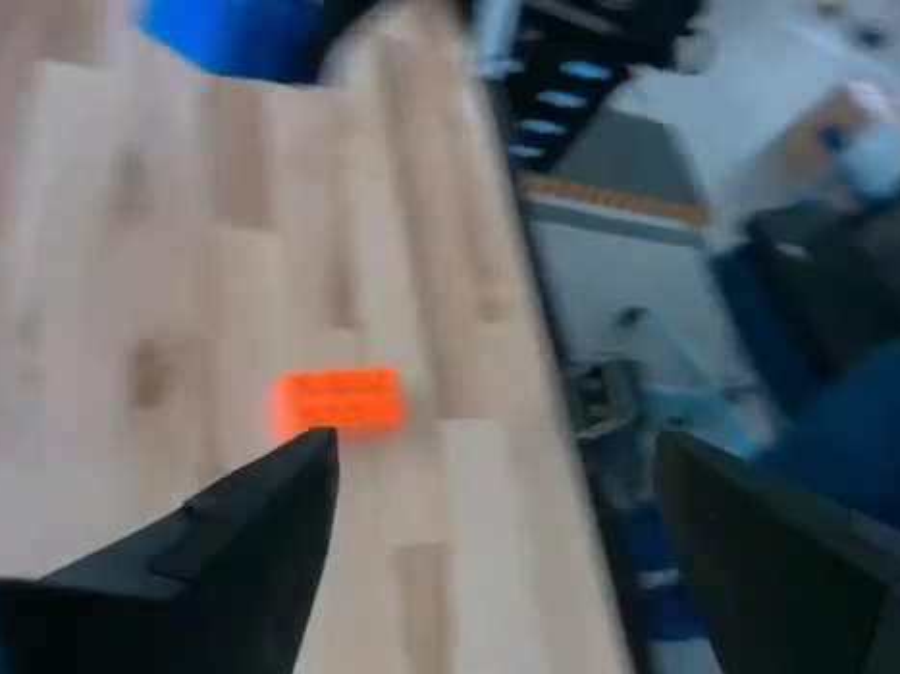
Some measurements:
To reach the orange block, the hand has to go left.
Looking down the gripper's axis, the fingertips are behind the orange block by 204 mm.
